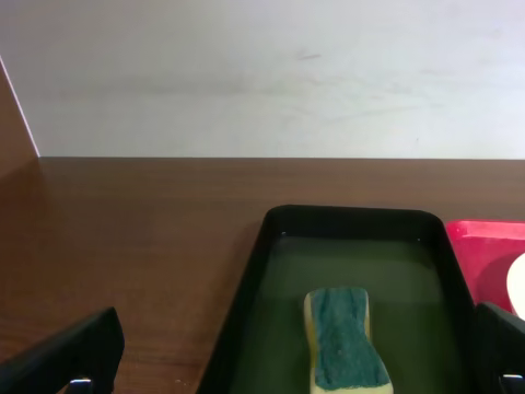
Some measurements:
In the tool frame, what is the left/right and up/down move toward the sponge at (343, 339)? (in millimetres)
right 33 millimeters, then down 133 millimeters
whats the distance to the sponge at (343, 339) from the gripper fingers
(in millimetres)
179 millimeters
